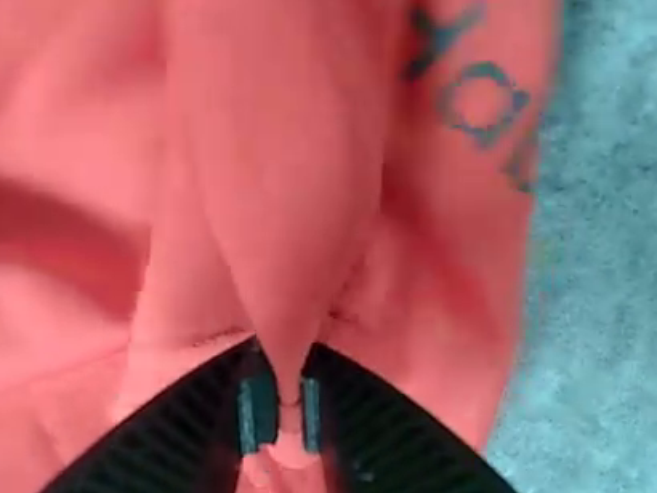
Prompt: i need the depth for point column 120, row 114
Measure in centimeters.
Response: Its depth is about 13.4 cm.

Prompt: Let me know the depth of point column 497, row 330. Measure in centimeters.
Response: 14.4 cm, roughly.

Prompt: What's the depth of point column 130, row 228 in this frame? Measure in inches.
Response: Depth: 5.6 in.

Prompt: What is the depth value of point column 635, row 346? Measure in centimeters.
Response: It's roughly 15.5 cm from the lens.

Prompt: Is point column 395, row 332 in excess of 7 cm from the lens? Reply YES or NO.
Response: YES

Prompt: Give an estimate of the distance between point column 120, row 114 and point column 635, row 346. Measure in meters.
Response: Just about 0.114 m.

